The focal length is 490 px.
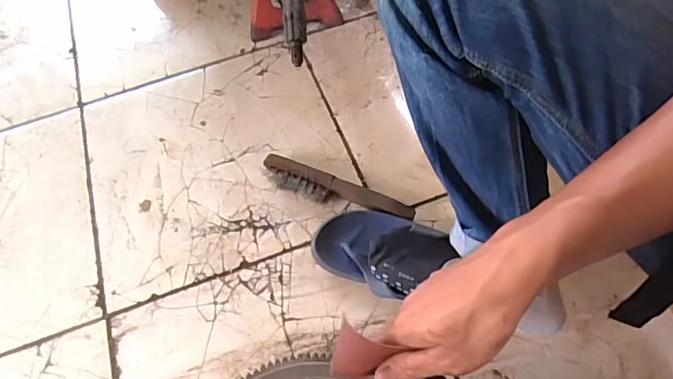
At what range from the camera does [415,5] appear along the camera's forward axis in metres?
0.36

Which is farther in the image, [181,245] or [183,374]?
[181,245]

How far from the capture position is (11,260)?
709 millimetres

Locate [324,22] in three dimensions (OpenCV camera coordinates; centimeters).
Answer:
(-2.2, -30.9, 91.1)

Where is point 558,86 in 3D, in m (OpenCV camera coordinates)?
(0.157, -0.073, 0.348)

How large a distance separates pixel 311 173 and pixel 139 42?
1.509 ft

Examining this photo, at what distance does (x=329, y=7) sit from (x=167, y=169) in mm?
407

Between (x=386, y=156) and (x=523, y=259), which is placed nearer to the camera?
(x=523, y=259)

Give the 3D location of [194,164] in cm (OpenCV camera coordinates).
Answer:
(-22.7, -4.0, 78.2)

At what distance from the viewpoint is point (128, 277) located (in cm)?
69.0

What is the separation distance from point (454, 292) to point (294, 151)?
497 mm

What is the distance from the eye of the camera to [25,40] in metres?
0.93

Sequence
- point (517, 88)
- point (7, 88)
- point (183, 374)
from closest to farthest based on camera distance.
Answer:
point (517, 88), point (183, 374), point (7, 88)

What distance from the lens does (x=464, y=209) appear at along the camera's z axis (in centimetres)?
46.8

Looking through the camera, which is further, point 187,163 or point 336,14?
point 336,14

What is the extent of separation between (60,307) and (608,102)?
2.273 feet

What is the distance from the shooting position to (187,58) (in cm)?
90.1

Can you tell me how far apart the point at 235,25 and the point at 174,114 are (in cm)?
22.4

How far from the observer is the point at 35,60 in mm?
907

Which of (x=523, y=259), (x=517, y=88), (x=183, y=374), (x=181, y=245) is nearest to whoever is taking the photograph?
(x=523, y=259)

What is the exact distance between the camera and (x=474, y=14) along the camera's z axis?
34.0cm

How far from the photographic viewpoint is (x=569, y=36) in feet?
1.10

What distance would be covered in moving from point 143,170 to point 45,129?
0.20m
